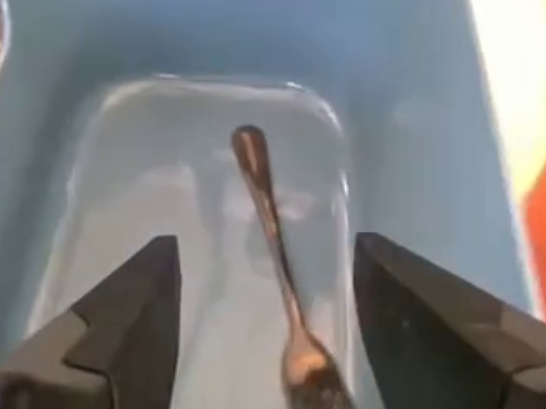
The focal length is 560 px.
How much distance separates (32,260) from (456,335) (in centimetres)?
22.2

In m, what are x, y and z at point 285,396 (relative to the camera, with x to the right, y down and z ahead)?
(0.004, 0.078, 0.238)

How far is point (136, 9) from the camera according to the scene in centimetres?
27.4

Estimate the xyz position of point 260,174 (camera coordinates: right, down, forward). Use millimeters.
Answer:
(-7, -16, 289)

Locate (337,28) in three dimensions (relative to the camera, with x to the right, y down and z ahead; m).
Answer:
(0.031, -0.086, 0.277)

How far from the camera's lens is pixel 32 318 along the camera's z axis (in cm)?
24.4

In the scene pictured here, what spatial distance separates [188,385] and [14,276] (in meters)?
0.088

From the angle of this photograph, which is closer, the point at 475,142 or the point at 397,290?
the point at 397,290

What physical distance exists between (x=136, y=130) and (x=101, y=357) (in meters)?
0.250

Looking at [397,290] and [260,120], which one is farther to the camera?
[260,120]

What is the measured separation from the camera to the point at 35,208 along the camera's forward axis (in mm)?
256

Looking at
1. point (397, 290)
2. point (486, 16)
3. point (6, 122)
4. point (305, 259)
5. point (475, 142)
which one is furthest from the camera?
point (486, 16)

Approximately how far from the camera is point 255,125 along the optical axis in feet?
0.996

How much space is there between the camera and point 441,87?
0.685 ft

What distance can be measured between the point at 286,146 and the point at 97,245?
0.357 ft

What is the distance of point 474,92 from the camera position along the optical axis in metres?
0.184

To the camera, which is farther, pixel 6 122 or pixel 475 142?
pixel 6 122

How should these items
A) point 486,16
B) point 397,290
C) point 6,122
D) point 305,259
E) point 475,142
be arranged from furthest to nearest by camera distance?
point 486,16, point 305,259, point 6,122, point 475,142, point 397,290

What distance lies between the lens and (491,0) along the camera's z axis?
0.371 metres

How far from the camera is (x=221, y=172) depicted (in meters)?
0.289

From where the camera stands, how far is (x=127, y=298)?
0.248 ft

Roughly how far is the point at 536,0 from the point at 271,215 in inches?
9.37

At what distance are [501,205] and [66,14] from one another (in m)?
0.209
